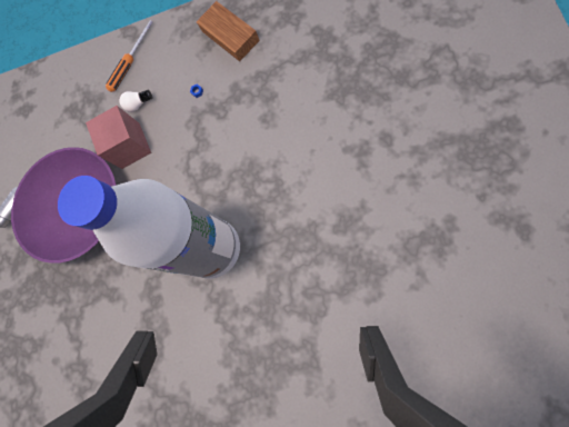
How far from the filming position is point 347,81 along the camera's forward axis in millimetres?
440

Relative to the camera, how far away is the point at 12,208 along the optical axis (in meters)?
0.454

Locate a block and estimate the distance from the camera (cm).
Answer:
[228, 31], 46.3 cm

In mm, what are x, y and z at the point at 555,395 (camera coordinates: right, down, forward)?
(226, 152, 341)

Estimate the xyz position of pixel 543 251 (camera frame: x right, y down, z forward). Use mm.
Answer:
(233, 34, 367)

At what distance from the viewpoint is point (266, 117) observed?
1.478 ft

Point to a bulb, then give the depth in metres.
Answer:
(135, 100), 0.469 metres

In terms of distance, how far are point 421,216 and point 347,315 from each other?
119 mm

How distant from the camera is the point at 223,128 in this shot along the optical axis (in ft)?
1.502

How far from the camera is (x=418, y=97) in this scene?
421 millimetres

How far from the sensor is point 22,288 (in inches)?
18.29

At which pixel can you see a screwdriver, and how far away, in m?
(123,65), 0.491 m

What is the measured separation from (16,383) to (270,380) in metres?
0.282

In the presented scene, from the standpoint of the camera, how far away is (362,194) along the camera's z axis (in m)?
0.411

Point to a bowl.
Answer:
(41,205)

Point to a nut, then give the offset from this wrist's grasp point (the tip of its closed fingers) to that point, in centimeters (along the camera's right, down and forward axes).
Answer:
(196, 88), offset (-9.3, -19.0, 32.8)

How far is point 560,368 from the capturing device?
345mm

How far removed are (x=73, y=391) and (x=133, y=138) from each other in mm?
273

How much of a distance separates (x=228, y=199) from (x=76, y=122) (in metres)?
0.226

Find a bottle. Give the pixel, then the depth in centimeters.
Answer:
[151,226], 27.0 centimeters

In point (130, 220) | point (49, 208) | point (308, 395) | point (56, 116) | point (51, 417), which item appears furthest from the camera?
point (56, 116)

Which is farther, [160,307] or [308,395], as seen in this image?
[160,307]

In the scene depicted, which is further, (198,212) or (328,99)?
(328,99)
